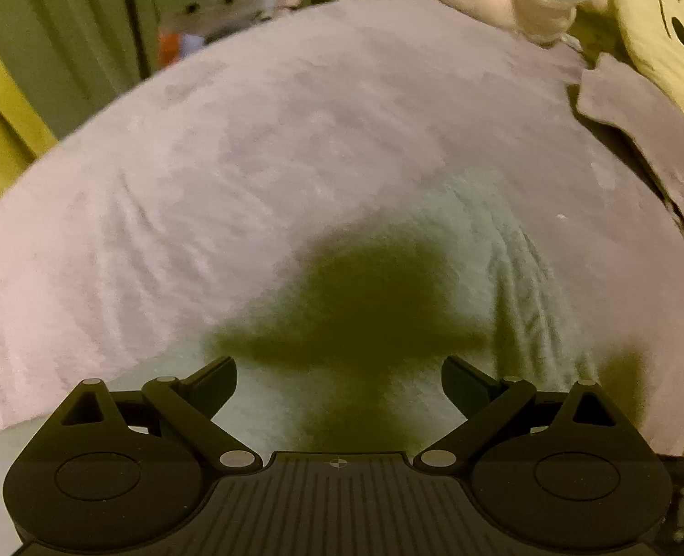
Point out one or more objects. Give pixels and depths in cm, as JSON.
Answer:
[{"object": "mauve bed cover", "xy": [290, 126], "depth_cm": 25.9}]

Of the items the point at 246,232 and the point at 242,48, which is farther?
the point at 242,48

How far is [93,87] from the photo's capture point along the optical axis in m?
0.689

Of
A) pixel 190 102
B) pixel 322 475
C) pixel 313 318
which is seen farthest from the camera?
pixel 190 102

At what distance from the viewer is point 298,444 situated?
18.3cm

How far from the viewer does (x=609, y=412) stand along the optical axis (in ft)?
0.213

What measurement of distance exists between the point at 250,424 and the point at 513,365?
0.167 m

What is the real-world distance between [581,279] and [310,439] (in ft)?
0.739

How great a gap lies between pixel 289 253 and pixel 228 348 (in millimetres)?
71

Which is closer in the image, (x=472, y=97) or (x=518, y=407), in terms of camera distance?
(x=518, y=407)

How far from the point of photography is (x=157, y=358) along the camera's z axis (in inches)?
7.74

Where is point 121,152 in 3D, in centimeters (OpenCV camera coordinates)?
(-20.1, -11.5, 25.4)

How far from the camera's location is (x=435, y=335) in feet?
0.675

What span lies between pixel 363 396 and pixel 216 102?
272 millimetres

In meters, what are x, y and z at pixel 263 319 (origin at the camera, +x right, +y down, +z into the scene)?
(-0.048, 0.025, 0.207)

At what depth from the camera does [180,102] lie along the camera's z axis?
274 mm

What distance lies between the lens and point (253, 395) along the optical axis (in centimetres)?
19.2

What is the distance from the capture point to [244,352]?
200 mm
